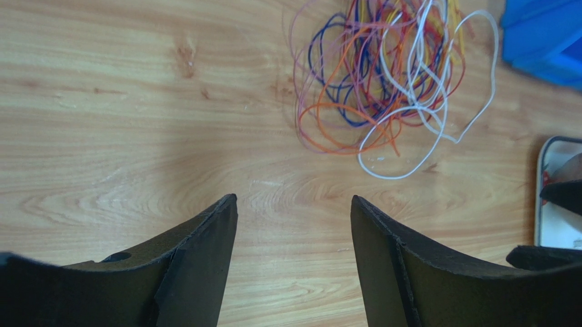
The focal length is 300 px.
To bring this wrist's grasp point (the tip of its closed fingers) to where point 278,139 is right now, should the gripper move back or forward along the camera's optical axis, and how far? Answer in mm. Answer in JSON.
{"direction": "forward", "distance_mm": 120}

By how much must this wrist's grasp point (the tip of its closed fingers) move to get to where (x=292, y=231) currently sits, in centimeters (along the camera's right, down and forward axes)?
(-0.2, 4.2, 12.8)

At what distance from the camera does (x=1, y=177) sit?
0.638 feet

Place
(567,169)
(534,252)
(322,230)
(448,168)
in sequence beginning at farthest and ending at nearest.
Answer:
(567,169)
(448,168)
(322,230)
(534,252)

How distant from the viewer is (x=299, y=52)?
276 mm

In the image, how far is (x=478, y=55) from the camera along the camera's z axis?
373 millimetres

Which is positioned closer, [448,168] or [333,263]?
[333,263]

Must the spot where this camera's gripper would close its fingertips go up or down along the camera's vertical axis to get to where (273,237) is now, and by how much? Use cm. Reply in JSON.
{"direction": "down", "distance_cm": 4.6}

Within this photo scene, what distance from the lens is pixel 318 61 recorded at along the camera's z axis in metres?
0.28

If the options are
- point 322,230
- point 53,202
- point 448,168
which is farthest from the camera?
point 448,168

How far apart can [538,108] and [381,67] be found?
0.29 m

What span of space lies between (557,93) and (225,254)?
0.55 meters

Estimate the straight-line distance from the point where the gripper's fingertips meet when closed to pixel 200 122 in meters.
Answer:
0.13

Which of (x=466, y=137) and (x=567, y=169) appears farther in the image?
(x=567, y=169)

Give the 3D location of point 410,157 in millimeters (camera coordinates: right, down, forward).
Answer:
(130, -10, 332)

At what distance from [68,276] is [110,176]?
0.21 meters

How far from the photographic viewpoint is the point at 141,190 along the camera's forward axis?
227mm

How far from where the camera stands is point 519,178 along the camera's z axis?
0.41 meters

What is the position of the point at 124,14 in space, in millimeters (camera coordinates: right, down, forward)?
(-128, -114, 220)

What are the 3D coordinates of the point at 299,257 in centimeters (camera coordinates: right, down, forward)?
(0.4, 8.7, 28.0)

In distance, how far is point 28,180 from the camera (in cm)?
20.0

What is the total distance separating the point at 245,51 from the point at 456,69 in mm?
262

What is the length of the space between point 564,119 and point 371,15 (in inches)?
14.81

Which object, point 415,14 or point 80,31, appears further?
point 415,14

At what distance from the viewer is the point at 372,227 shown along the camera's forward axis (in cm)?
10.8

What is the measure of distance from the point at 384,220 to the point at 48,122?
231 millimetres

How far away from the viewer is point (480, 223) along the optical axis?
0.38 metres
